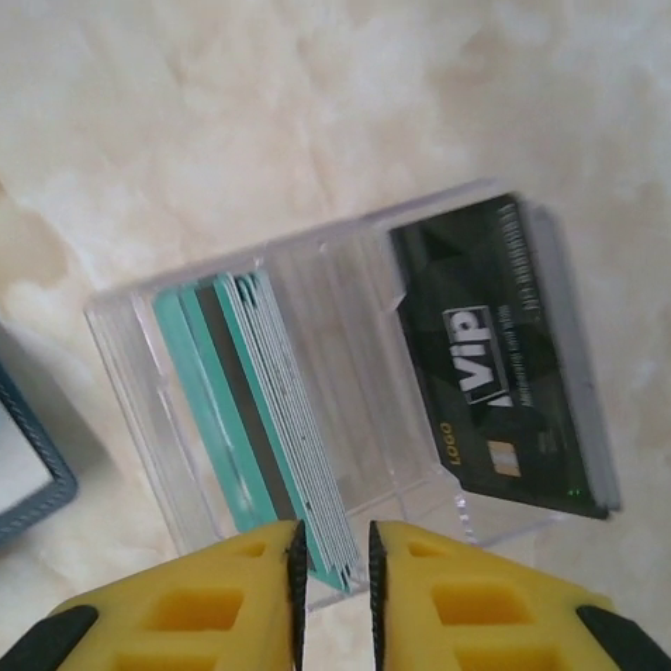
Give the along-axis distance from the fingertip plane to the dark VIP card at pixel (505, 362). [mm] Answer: 70 millimetres forward.
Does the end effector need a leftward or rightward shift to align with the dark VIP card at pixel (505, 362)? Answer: Looks like right.
